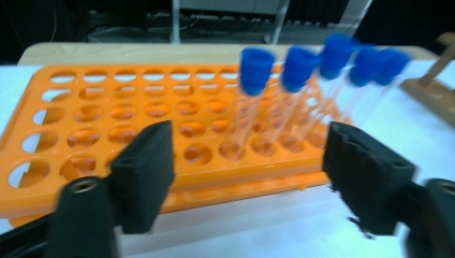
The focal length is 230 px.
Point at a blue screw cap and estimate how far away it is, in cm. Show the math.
Location: (341, 45)
Opposite edges: (324, 48), (346, 63)
Apparent size = sqrt((346 - 324)^2 + (63 - 48)^2) = 27 px
True size: about 1.4 cm
Depth = focal length * true size / apparent size = 230 * 1.4 / 27 = 11.9 cm
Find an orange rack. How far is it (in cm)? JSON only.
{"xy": [87, 106], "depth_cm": 16.3}
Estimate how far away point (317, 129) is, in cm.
17.1
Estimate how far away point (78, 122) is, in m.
0.152
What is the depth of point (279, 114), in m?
0.138
